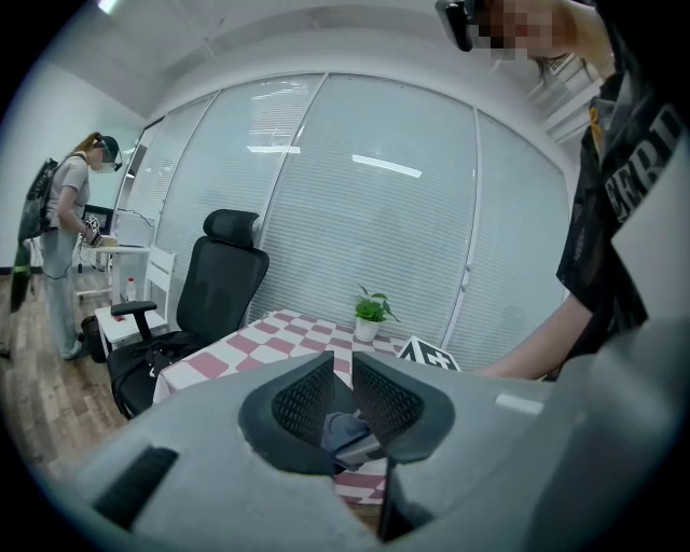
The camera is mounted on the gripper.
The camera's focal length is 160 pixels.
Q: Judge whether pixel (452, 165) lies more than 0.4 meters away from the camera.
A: Yes.
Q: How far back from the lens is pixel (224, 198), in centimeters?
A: It's 82.3 centimeters away.
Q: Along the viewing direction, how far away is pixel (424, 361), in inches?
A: 5.6 inches or so.
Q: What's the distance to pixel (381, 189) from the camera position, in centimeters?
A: Roughly 76.8 centimeters.
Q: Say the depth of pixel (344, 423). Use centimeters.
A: It's roughly 17.1 centimeters from the lens.
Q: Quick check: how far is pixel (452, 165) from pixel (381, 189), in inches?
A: They're about 18.4 inches apart.
